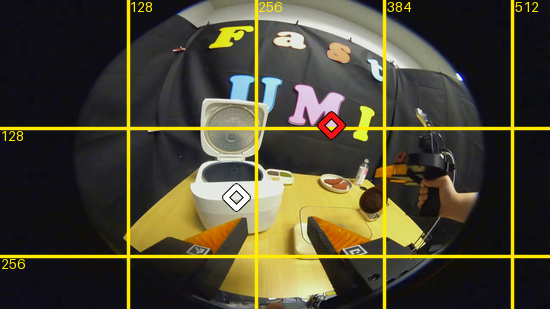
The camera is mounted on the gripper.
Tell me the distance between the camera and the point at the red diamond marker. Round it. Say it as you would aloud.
eighty-six centimetres
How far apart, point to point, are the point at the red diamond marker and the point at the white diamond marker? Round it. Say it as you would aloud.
eighty-two centimetres
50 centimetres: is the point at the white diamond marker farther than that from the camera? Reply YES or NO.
NO
